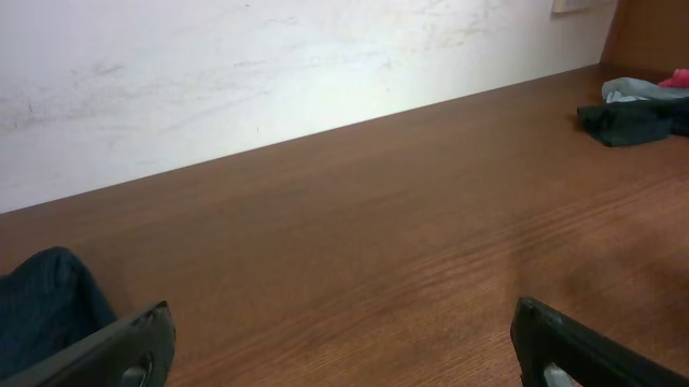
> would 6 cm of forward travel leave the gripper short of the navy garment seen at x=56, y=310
Yep
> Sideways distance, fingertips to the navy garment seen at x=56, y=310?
Should be 23.7 cm to the left.
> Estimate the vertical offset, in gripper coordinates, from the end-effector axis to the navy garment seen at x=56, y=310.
The gripper should go 13.9 cm down.
